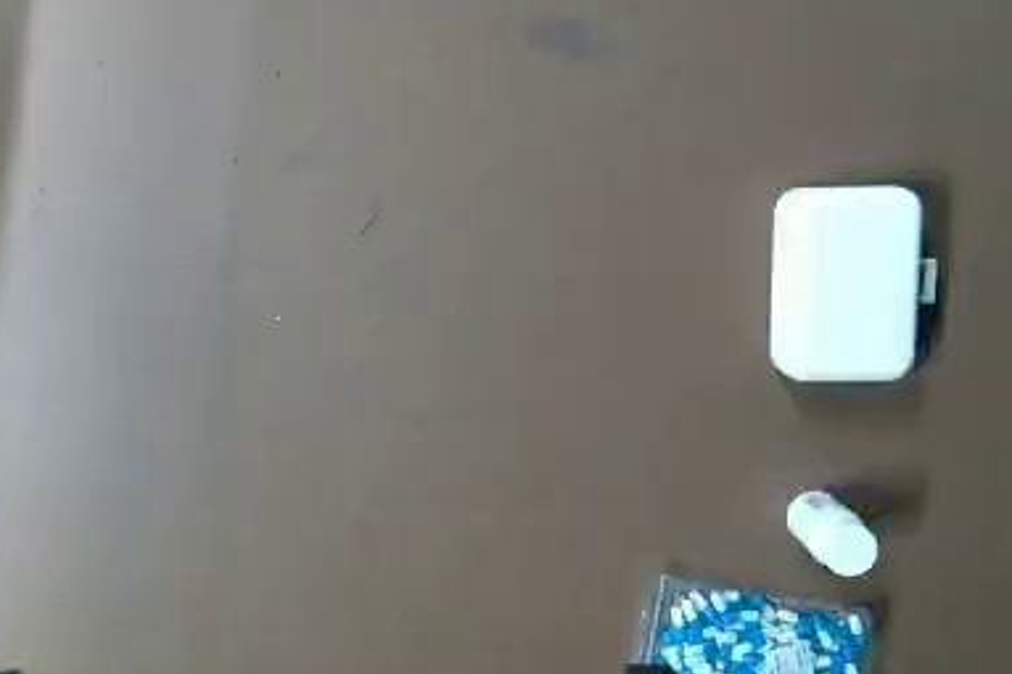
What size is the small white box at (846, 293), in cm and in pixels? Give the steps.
Physical size: about 10.8 cm
Edges: (846, 186), (846, 381)
Size in pixels = 381 - 186 = 195 px
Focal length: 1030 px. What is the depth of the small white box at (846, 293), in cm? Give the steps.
Depth = focal length * physical size / size in pixels = 1030 * 10.8 / 195 = 57.0 cm
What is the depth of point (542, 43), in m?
0.578
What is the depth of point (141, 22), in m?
0.583
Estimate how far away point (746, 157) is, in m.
0.584
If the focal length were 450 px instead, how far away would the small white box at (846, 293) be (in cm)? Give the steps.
Depth = focal length * physical size / size in pixels = 450 * 10.8 / 195 = 24.9 cm
